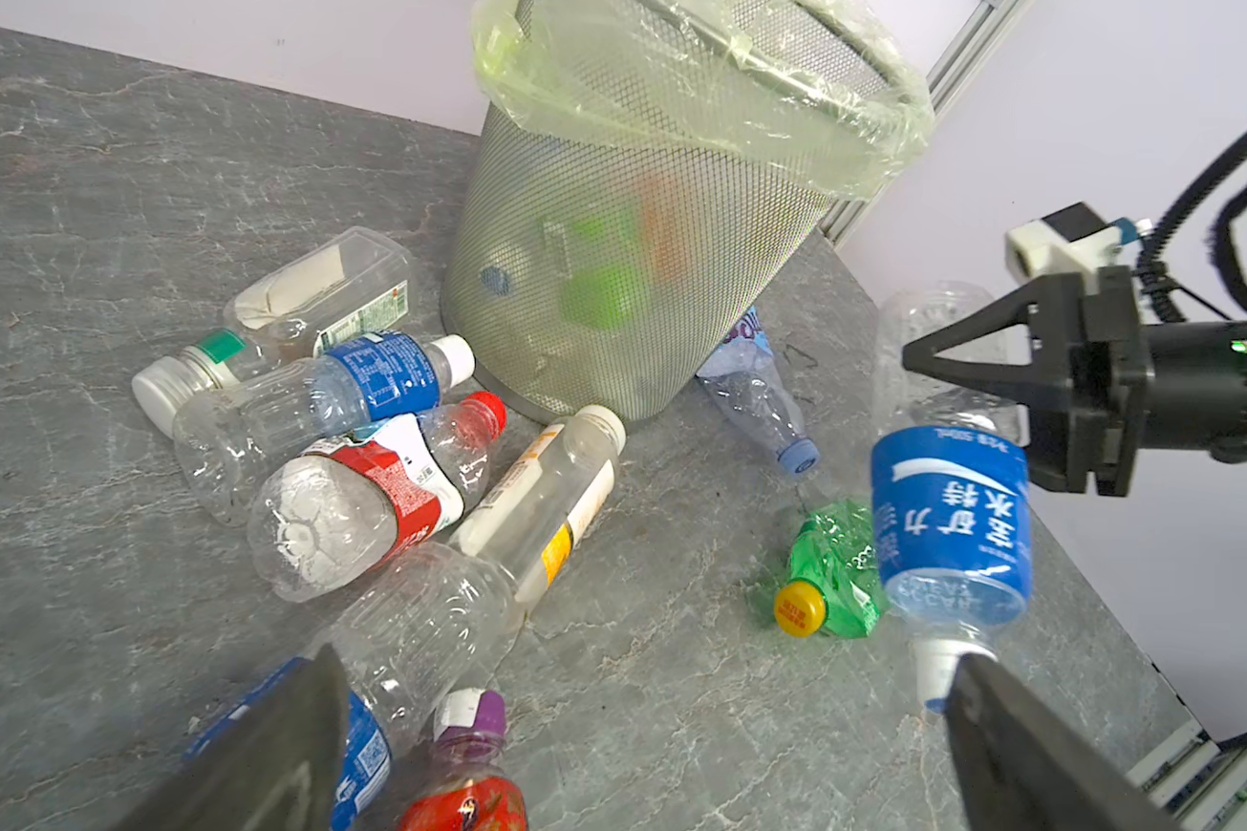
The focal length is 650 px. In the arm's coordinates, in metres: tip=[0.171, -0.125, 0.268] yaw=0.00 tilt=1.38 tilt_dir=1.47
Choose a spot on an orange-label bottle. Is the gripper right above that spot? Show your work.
Orange-label bottle: at (465, 830)
Going straight down, the gripper lands: below the picture
Gap right in the picture ≈ 0.036 m
Gap up in the picture ≈ 0.042 m
Picture right, in the arm's axes = (cos(yaw), sin(yaw)) = (cos(0.00), sin(0.00)) = (1.000, 0.000)
Picture up, in the arm's axes = (-sin(yaw), cos(yaw)) = (0.000, 1.000)
Move = gap right × picture right + gap up × picture up = 0.036 × (1.000, 0.000) + 0.042 × (0.000, 1.000) = (0.036, 0.042) m
Target = tip + move = (0.171, -0.125) + (0.036, 0.042) = (0.207, -0.083) m
Length of the move = √(0.036² + 0.042²) = 0.055 m
Lined up (within 0.02 m)? 0.055 ≥ 0.02, so no
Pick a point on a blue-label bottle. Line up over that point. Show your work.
Blue-label bottle: at (951, 525)
Going straight down, the gripper lands: below the picture
Gap right in the picture ≈ 0.172 m
Gap up in the picture ≈ 0.115 m
Picture right, in the arm's axes = (cos(yaw), sin(yaw)) = (cos(0.00), sin(0.00)) = (1.000, 0.000)
Picture up, in the arm's axes = (-sin(yaw), cos(yaw)) = (0.000, 1.000)
Move = gap right × picture right + gap up × picture up = 0.172 × (1.000, 0.000) + 0.115 × (0.000, 1.000) = (0.172, 0.115) m
Target = tip + move = (0.171, -0.125) + (0.172, 0.115) = (0.343, -0.010) m
Length of the move = √(0.172² + 0.115²) = 0.207 m
Already lined up (within 0.02 m)? 0.207 ≥ 0.02, so no
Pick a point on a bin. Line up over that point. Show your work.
Bin: at (653, 193)
Going straight down, the gripper lands: below the picture
Gap right in the picture ≈ 0.044 m
Gap up in the picture ≈ 0.274 m
Picture right, in the arm's axes = (cos(yaw), sin(yaw)) = (cos(0.00), sin(0.00)) = (1.000, 0.000)
Picture up, in the arm's axes = (-sin(yaw), cos(yaw)) = (0.000, 1.000)
Move = gap right × picture right + gap up × picture up = 0.044 × (1.000, 0.000) + 0.274 × (0.000, 1.000) = (0.044, 0.274) m
Target = tip + move = (0.171, -0.125) + (0.044, 0.274) = (0.215, 0.149) m
Length of the move = √(0.044² + 0.274²) = 0.278 m
Already lined up (within 0.02 m)? 0.278 ≥ 0.02, so no
